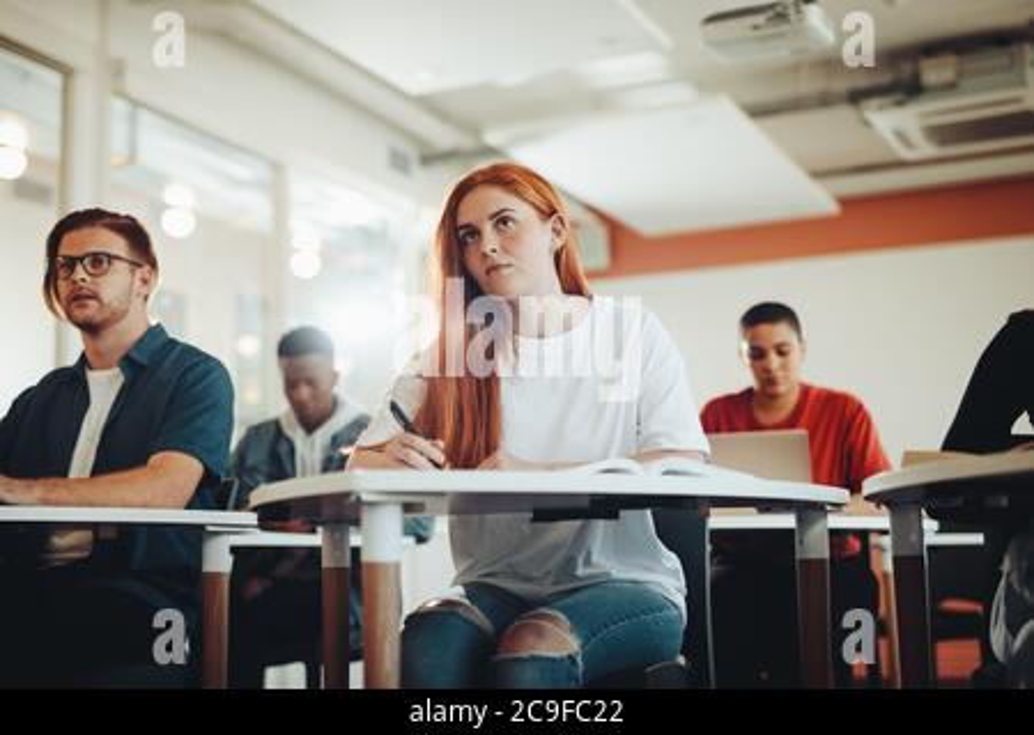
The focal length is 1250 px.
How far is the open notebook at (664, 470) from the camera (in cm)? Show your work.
Edge pixels: (572, 469), (759, 477)
Physical span ≈ 21.8 cm
Span in the image = √((759 - 572)² + (477 - 469)²) = 187 px
Distance = focal length × physical span / span in the image = 1250 × 21.8 / 187 = 145.7 cm
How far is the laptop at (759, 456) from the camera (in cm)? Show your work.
Edge pixels: (710, 457), (810, 457)
Physical span ≈ 23.4 cm
Span in the image = 810 - 710 = 100 px
Distance = focal length × physical span / span in the image = 1250 × 23.4 / 100 = 292.5 cm
